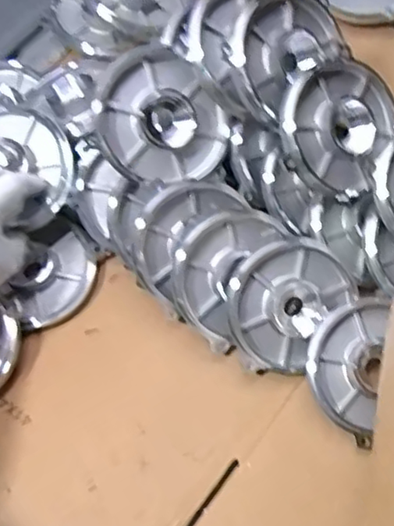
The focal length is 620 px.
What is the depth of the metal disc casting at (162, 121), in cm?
51.3
